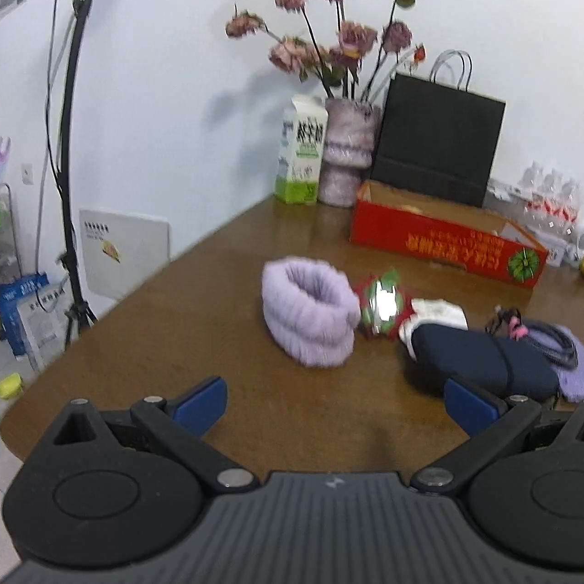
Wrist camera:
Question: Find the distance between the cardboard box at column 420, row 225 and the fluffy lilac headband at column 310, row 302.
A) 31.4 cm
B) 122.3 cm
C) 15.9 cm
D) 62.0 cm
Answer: A

